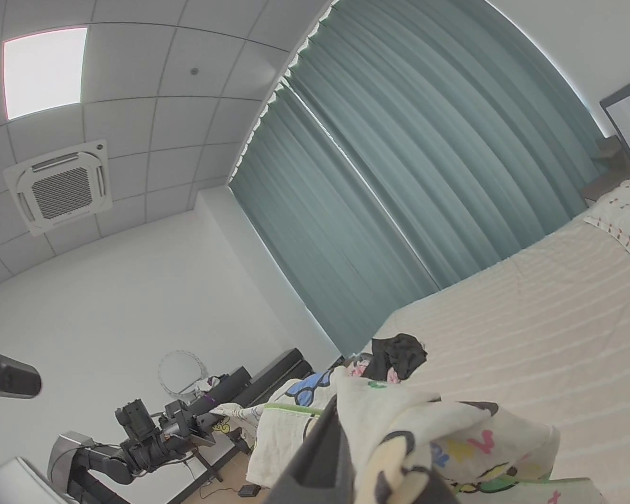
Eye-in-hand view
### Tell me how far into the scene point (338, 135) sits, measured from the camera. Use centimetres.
Approximately 207.1 cm.

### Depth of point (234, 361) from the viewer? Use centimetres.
Approximately 267.7 cm.

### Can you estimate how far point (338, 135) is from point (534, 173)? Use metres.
Approximately 1.590 m.

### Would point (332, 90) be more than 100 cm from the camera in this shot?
Yes.

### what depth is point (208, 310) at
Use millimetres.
Approximately 2835 mm.

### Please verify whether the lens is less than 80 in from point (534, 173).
Yes.

